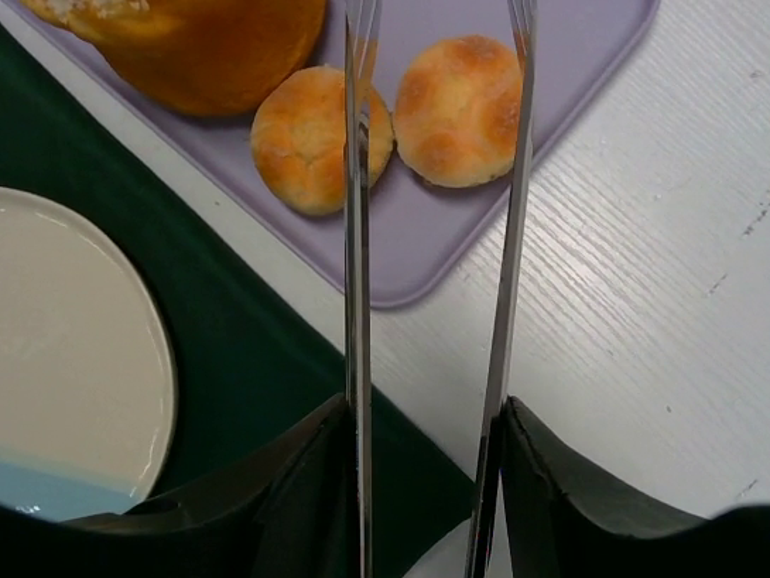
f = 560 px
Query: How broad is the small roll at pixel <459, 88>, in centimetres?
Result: My estimate is 5.6 cm.
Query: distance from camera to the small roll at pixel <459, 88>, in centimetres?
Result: I'd say 24.0 cm.
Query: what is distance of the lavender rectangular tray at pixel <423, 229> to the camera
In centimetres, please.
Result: Its depth is about 28.2 cm.
